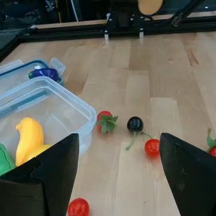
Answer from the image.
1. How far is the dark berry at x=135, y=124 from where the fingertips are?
approximately 195 mm
